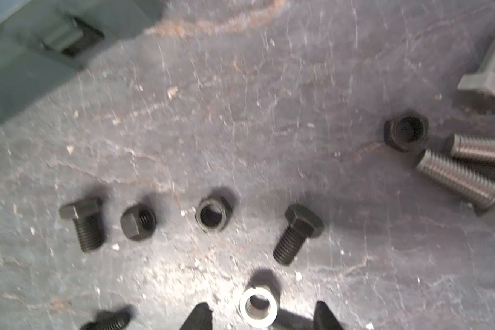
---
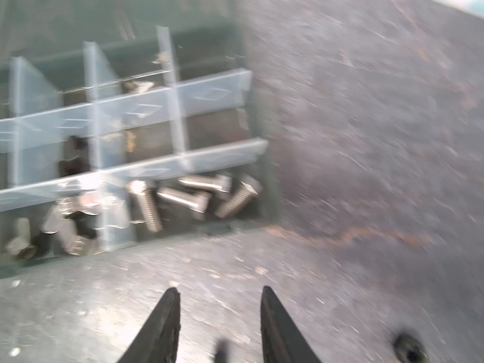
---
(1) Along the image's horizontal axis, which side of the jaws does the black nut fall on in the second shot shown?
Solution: right
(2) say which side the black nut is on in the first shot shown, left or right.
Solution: right
